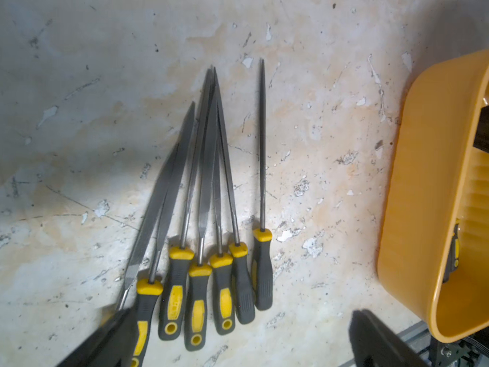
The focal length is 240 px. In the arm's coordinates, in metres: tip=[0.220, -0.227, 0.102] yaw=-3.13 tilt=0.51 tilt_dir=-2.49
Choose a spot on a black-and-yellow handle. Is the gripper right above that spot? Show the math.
Black-and-yellow handle: at (180, 256)
Going straight down, the gripper lands at: (199, 239)
Offset right in the image: about -0.014 m
Offset up in the image: about -0.008 m
Image right, in the arm's axes = (cos(yaw), sin(yaw)) = (cos(-3.13), sin(-3.13)) = (-1.000, -0.012)
Image up, in the arm's axes = (-sin(yaw), cos(yaw)) = (0.012, -1.000)
Move = offset right * image right + offset up * image up = -0.014 * (-1.000, -0.012) + (-0.008) * (0.012, -1.000) = (0.014, 0.008) m
Goal = tip + move = (0.220, -0.227) + (0.014, 0.008) = (0.234, -0.219) m
Length of the move = sqrt(0.014^2 + 0.008^2) = 0.016 m
Lined up (within 0.02 m)? 0.016 < 0.02, so yes
